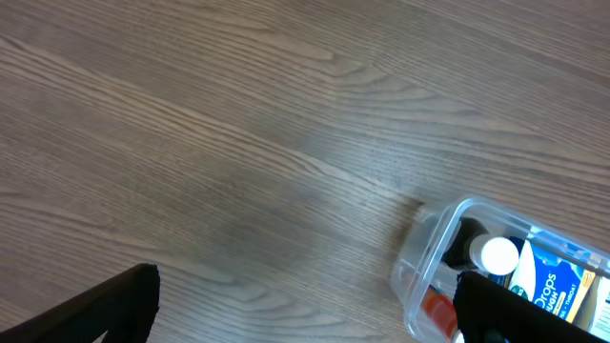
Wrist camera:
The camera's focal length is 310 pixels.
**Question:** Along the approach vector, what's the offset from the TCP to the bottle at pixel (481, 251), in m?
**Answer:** Close to 0.119 metres.

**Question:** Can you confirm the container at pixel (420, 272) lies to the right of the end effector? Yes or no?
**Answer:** Yes.

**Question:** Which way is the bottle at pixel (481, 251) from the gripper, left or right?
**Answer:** Going by the photo, right.

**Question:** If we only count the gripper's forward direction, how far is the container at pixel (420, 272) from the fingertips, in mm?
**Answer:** About 130 millimetres, forward only.

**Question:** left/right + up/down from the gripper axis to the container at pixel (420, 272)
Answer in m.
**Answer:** You'd move 0.099 metres to the right and 0.121 metres down.

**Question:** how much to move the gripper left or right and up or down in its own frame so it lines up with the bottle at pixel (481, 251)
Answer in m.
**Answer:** Aligning the claw with the bottle at pixel (481, 251) in the gripper frame takes 0.138 metres to the right and 0.089 metres down.

